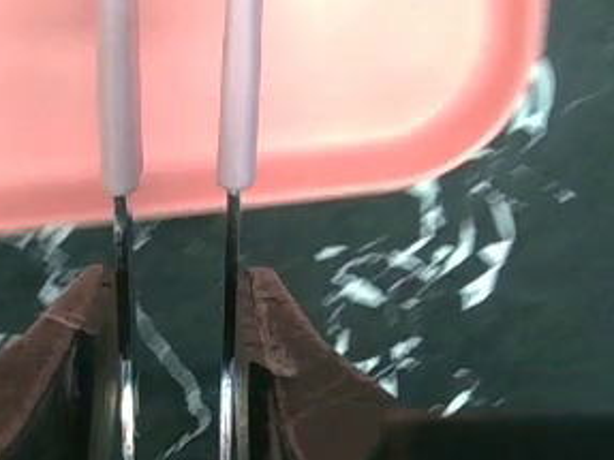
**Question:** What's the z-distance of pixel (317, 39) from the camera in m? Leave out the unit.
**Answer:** 0.213

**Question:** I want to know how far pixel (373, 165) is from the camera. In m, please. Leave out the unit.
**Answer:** 0.228

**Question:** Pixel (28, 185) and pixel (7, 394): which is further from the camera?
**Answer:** pixel (28, 185)

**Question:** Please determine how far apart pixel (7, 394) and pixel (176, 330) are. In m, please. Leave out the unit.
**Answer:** 0.167

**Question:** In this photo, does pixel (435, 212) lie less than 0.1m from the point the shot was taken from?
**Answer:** no

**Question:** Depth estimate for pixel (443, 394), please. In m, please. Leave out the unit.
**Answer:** 0.284

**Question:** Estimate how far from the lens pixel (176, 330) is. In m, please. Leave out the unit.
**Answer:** 0.257

